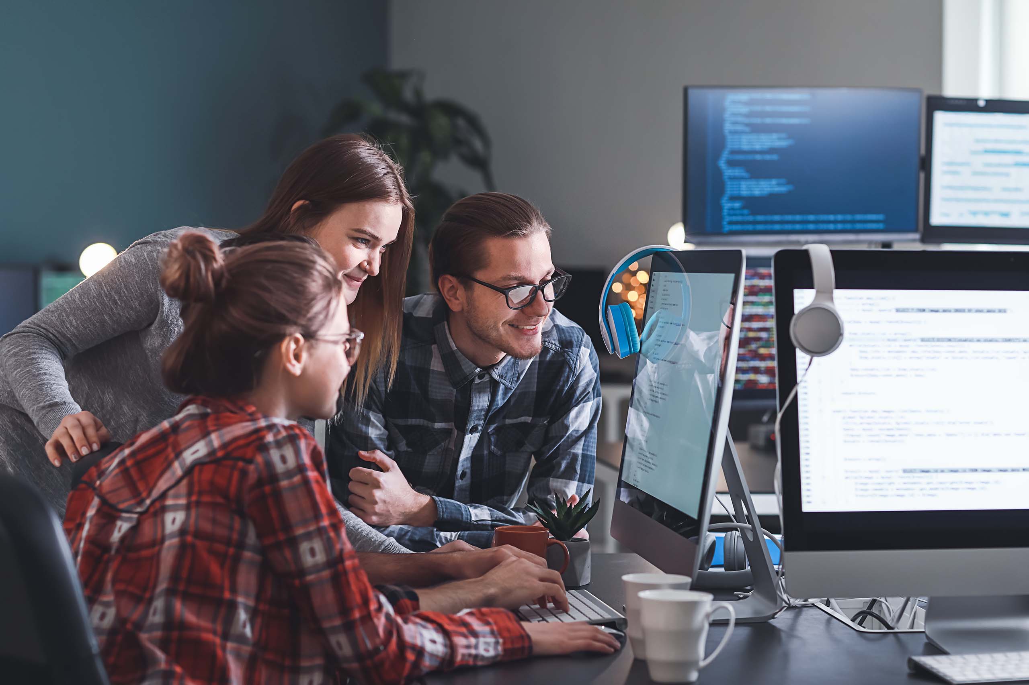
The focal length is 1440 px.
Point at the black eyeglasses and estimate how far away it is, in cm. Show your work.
Position in the image: (530, 290)
Edge pixels: (464, 277), (567, 287)
Span in the image = √((567 - 464)² + (287 - 277)²) = 103 px
Physical span ≈ 18.3 cm
Distance from the camera = focal length · physical span / span in the image = 1440 · 18.3 / 103 = 255.8 cm
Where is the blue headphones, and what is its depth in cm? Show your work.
Position in the image: (622, 310)
Edge pixels: (612, 353), (638, 249)
Span in the image = √((638 - 612)² + (353 - 249)²) = 107 px
Physical span ≈ 16.3 cm
Distance from the camera = focal length · physical span / span in the image = 1440 · 16.3 / 107 = 219.4 cm
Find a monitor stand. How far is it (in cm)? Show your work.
Position in the image: (751, 546)
Edge pixels: (726, 433), (753, 622)
Span in the image = √((753 - 726)² + (622 - 433)²) = 191 px
Physical span ≈ 26.9 cm
Distance from the camera = focal length · physical span / span in the image = 1440 · 26.9 / 191 = 202.8 cm
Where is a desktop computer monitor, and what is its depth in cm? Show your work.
Position in the image: (679, 407)
Edge pixels: (658, 565), (701, 250)
Span in the image = √((701 - 658)² + (565 - 250)²) = 318 px
Physical span ≈ 44.5 cm
Distance from the camera = focal length · physical span / span in the image = 1440 · 44.5 / 318 = 201.5 cm
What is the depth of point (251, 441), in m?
1.709
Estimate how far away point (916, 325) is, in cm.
191.2
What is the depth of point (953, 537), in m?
1.908
